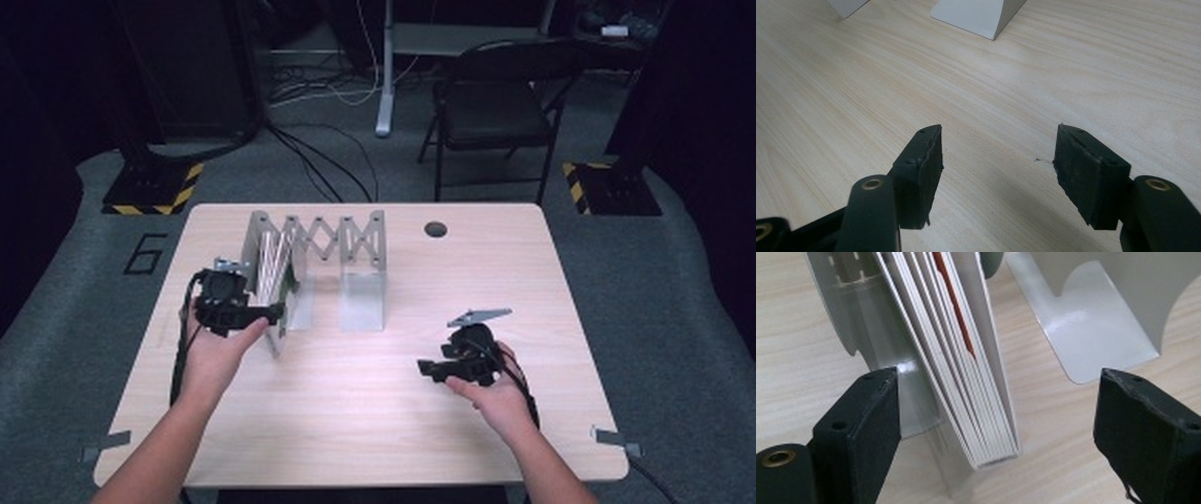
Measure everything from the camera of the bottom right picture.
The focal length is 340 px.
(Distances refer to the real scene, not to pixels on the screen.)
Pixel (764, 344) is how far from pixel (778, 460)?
8.5 inches
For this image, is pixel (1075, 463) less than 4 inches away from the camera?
nope
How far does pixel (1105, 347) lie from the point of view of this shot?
10.9 inches
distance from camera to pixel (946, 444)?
9.0 inches
